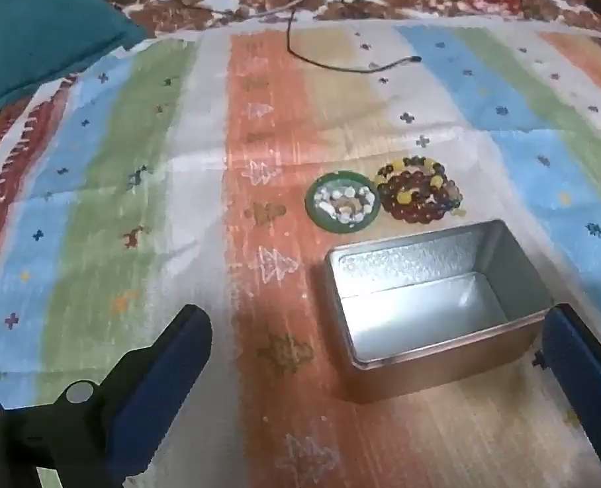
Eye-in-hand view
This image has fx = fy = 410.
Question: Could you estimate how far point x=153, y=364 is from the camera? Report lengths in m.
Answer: 0.088 m

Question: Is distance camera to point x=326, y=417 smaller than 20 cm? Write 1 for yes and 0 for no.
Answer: 0

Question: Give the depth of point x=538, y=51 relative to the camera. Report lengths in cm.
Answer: 63.5 cm

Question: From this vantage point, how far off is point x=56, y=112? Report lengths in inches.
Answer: 22.0 in

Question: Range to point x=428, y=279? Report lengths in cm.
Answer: 32.2 cm

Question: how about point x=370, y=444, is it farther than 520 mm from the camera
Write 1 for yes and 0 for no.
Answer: 0

